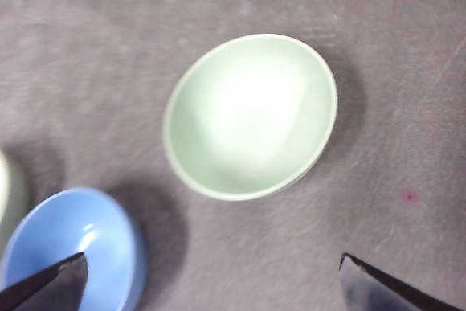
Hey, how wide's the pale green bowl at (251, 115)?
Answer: about 13.7 cm
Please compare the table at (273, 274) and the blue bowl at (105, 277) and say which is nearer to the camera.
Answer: the table
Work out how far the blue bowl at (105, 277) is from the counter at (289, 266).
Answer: about 17.5 cm
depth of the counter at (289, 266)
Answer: about 28.9 cm
